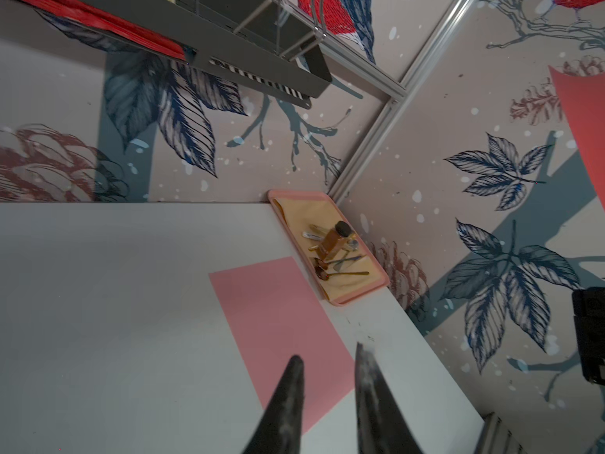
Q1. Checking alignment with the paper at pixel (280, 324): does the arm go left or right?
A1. left

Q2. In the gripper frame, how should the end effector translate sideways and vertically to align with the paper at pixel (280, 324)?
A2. 9.4 cm to the left, 31.9 cm down

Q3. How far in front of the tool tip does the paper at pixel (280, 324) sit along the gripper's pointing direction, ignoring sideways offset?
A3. 30.2 cm

